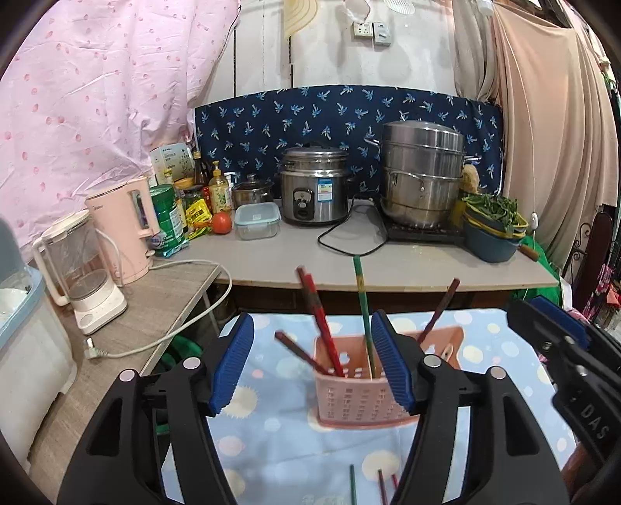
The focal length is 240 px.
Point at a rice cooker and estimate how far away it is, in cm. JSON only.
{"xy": [314, 190], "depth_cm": 74.8}
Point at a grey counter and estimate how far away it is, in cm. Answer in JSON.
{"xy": [388, 268], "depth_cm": 59.4}
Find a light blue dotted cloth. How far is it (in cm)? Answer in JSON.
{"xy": [272, 435], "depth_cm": 26.8}
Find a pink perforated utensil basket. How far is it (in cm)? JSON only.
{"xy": [361, 400], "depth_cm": 23.3}
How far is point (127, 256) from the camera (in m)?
0.471
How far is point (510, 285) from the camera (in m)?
0.494
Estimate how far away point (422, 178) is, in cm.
60.3
